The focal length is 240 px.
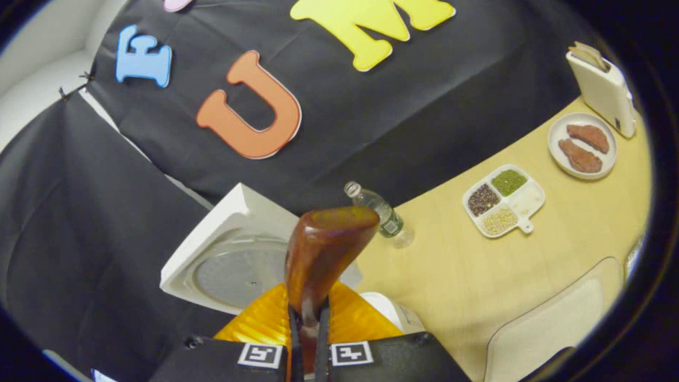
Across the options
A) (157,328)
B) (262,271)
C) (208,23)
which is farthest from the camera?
(157,328)

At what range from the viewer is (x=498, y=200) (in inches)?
17.10

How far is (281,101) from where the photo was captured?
0.581m

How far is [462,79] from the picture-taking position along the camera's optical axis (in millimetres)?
484

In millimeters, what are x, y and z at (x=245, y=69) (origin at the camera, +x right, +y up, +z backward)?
(-246, 382, -521)

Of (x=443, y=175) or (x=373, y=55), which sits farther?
(x=443, y=175)

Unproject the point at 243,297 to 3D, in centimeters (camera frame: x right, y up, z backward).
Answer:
(-13.9, -18.6, -29.6)

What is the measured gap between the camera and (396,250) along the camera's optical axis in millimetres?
569

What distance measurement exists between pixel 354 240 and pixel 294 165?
2.059ft

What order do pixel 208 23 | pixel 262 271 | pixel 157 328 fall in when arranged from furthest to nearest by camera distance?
pixel 157 328, pixel 208 23, pixel 262 271

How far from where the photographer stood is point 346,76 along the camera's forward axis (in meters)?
0.543

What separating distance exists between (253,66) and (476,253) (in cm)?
74.5

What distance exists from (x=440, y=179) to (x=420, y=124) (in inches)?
8.08

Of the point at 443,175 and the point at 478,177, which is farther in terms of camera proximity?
the point at 443,175

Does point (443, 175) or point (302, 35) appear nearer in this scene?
point (302, 35)

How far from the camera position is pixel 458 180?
1.893 feet

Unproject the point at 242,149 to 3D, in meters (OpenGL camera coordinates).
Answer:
(-0.290, 0.145, -0.649)

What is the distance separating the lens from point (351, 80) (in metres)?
0.547

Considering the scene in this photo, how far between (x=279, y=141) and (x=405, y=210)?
428 mm

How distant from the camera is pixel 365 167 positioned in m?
0.681

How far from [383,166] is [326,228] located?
0.617 meters

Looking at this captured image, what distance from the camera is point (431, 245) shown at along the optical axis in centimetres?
50.4

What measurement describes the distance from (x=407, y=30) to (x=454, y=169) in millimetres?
462
